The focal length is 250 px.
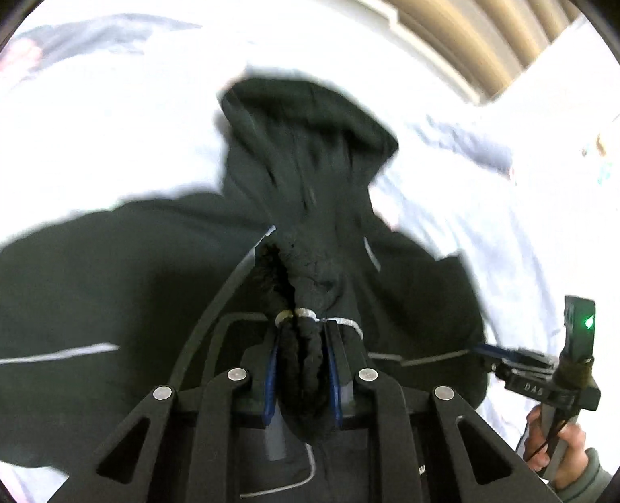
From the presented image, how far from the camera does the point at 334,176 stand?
32.4 centimetres

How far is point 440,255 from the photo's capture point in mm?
412

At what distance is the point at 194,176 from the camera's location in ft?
0.82

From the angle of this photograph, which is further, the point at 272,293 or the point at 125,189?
the point at 125,189

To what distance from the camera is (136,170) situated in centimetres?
22.0

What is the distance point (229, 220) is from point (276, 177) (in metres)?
0.07

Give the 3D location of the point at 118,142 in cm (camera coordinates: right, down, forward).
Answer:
(-23.7, -14.0, 21.9)

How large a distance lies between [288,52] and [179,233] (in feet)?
1.83

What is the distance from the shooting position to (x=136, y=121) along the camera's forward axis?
9.48 inches

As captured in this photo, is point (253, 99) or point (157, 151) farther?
point (253, 99)

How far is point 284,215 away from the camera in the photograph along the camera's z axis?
0.26 metres

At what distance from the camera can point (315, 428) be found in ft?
0.31

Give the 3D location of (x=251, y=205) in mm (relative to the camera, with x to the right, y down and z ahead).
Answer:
(-59, -46, 244)

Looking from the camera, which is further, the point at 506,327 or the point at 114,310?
the point at 506,327

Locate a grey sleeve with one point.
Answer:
(592, 477)

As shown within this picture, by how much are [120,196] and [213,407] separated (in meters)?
0.24

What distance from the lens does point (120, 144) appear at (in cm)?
22.0

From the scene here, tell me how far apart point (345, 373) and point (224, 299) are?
0.15m
